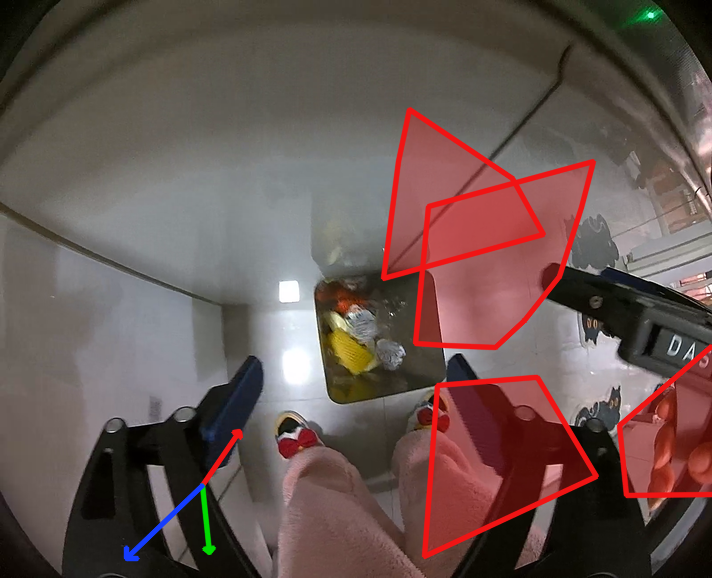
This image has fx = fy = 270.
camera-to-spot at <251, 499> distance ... 62.0 centimeters
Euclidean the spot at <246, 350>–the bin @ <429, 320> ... 51.2 centimeters
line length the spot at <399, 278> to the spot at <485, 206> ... 25.3 centimeters
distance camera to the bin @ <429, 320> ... 43.8 centimeters
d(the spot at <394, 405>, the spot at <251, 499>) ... 55.8 centimeters
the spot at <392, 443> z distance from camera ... 71.4 centimeters
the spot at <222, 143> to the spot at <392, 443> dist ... 82.5 centimeters
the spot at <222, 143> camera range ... 11.3 centimeters
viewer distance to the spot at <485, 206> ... 21.9 centimeters
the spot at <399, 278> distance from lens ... 46.2 centimeters
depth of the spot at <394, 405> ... 73.6 centimeters
